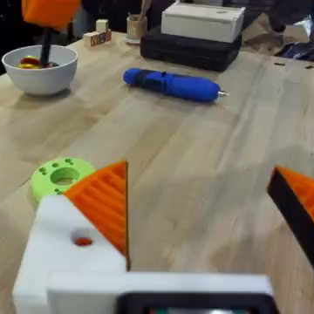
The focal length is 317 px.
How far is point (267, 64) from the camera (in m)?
0.831
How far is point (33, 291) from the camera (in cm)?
11.1
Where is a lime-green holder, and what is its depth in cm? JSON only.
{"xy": [60, 177], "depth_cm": 43.7}
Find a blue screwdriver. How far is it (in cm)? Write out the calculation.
Position in the image: (174, 84)
Edges: (122, 78), (219, 92)
Size in the image = √((219 − 122)² + (92 − 78)²) = 98 px
True size ≈ 20.9 cm
Distance from the camera = focal length × true size / size in the image = 317 × 20.9 / 98 = 67.6 cm
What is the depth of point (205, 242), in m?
0.359
